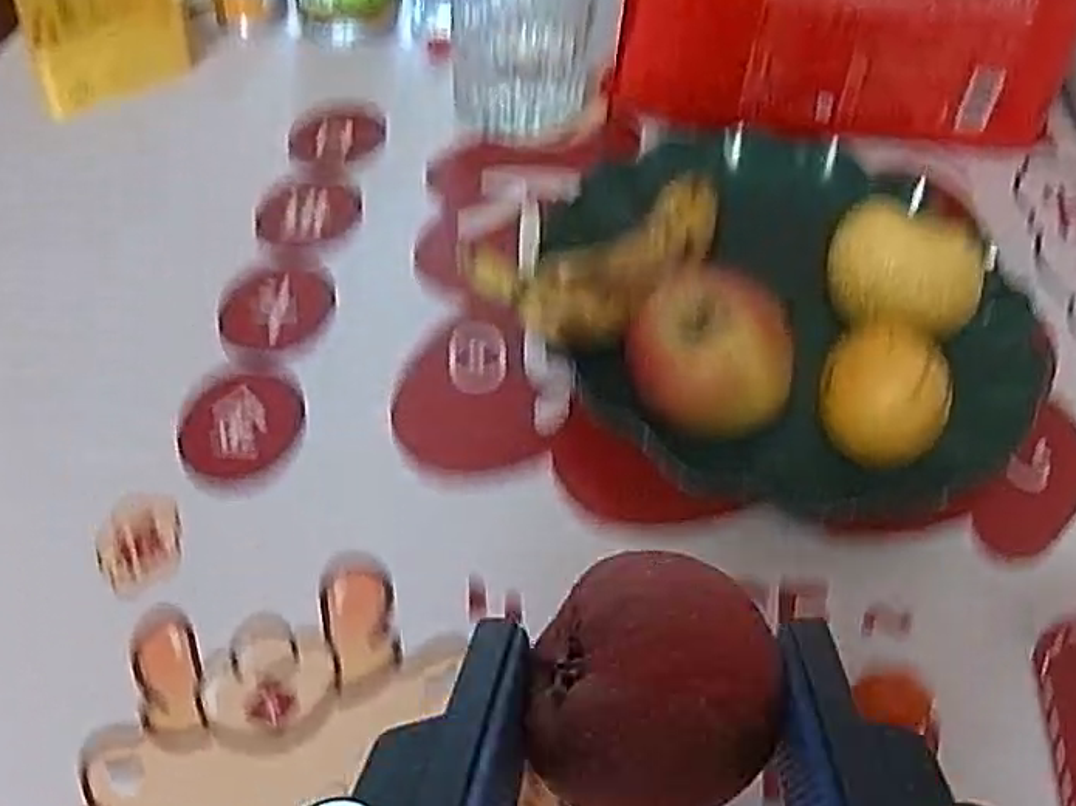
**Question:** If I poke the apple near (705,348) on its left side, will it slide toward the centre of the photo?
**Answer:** no

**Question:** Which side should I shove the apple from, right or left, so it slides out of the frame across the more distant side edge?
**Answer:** right

